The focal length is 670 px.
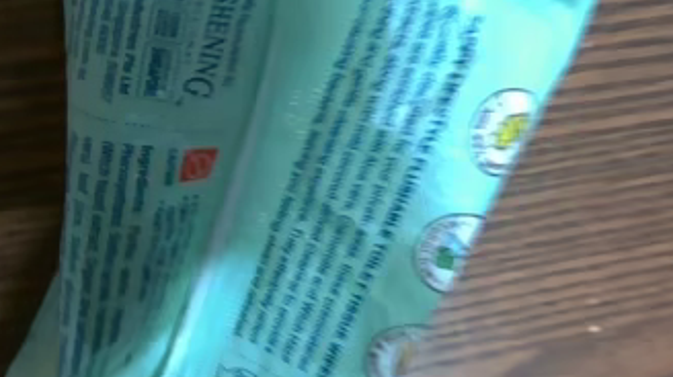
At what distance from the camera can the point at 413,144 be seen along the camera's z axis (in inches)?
3.65

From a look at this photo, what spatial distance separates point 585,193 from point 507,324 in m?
0.033

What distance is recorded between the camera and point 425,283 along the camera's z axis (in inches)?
3.98

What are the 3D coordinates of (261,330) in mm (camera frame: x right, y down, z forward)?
(-12, 22, 105)

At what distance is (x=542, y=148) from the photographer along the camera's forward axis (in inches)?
5.21

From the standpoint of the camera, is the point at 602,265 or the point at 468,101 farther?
the point at 602,265

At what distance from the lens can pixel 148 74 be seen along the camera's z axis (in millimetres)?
84

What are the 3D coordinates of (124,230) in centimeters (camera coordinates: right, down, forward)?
(-3.0, 0.6, 9.3)

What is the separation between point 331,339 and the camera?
104 mm

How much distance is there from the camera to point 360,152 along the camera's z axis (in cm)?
9.3

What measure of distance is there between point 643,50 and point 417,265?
6.7 centimetres

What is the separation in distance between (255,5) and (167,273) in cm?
4.1

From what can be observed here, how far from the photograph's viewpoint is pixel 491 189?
0.318 ft

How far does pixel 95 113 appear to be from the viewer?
8.6 centimetres

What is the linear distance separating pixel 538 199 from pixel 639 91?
2.9 centimetres

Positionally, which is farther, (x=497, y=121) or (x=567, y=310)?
(x=567, y=310)

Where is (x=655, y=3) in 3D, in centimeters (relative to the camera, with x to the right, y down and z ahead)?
(6.0, -3.5, 12.6)

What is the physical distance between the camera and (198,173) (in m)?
0.092

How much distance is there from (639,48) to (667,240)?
0.144 ft

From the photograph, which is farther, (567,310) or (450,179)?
(567,310)
